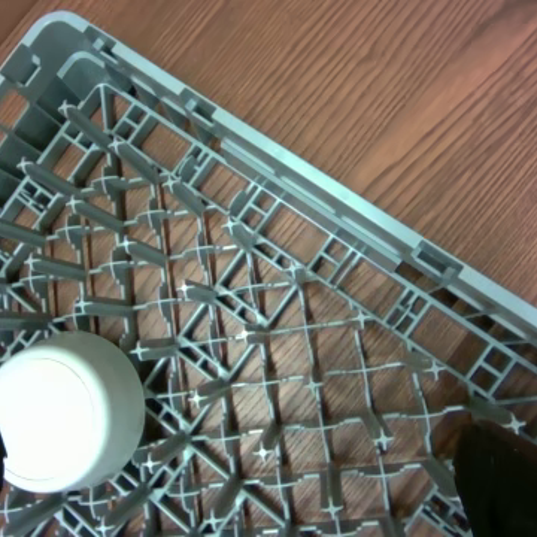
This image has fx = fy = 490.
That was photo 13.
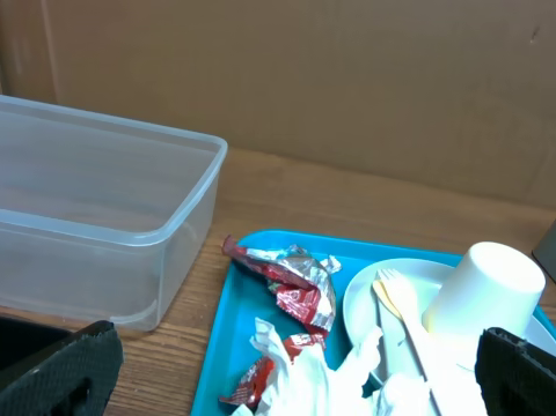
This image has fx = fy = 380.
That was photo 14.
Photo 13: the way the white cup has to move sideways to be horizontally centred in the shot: right.
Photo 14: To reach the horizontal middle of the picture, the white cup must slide left.
